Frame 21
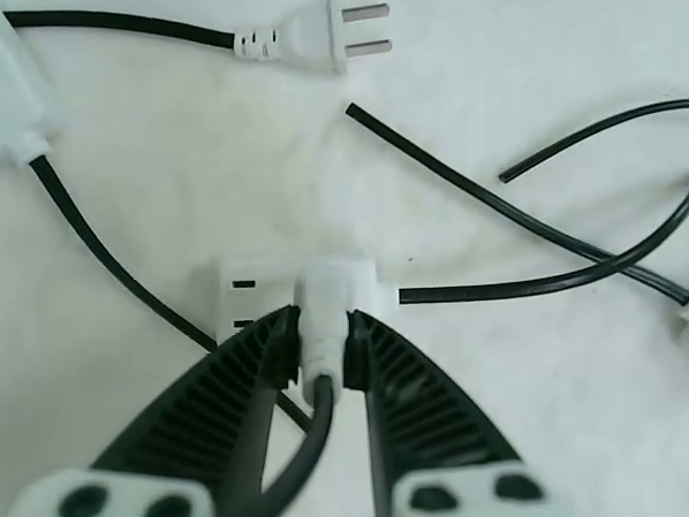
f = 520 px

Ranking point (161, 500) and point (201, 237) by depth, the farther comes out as point (201, 237).
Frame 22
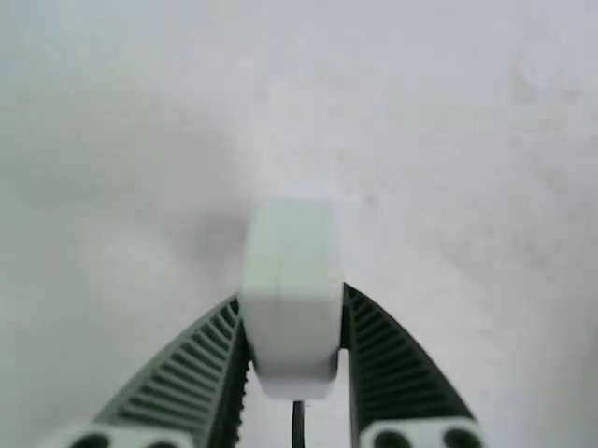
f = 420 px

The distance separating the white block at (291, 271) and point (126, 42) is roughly 2.6 inches.
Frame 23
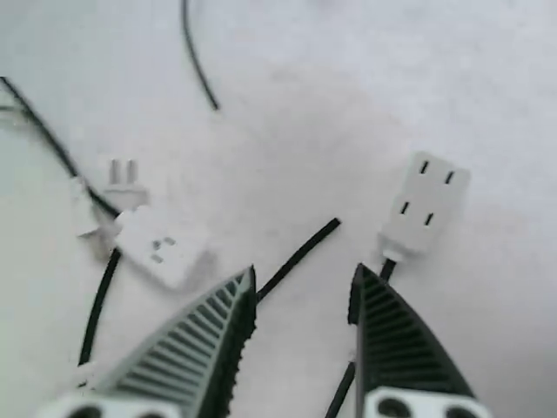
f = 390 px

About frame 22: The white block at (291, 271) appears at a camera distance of 3.7 inches.
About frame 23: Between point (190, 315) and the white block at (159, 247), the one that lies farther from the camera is the white block at (159, 247).
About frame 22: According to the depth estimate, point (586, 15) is 3.9 inches from the camera.
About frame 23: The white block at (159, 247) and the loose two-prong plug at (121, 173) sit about 1.9 inches from each other.
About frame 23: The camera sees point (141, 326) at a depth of 8.3 inches.
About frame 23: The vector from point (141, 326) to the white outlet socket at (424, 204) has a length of 6.2 inches.
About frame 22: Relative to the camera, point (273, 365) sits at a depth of 4.4 inches.
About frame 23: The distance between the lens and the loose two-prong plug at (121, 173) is 8.5 inches.
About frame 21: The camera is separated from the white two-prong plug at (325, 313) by 5.2 inches.
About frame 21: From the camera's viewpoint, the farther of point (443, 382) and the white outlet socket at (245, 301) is the white outlet socket at (245, 301).
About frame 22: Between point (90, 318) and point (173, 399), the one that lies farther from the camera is point (90, 318).
